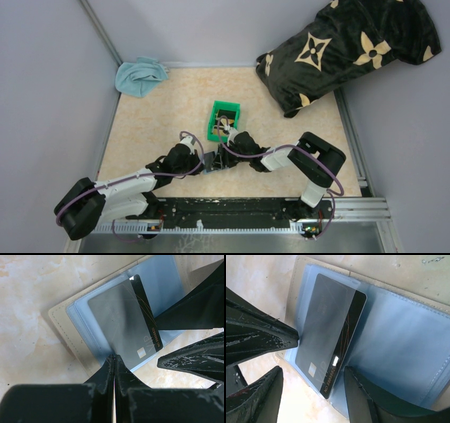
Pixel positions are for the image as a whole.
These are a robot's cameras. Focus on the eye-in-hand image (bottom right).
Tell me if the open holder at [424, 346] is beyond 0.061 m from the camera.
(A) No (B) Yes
B

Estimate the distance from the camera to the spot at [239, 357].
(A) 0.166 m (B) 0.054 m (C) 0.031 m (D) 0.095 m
A

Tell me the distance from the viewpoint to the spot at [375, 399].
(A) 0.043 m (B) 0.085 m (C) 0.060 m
B

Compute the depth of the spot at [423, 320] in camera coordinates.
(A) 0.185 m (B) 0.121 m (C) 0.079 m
B

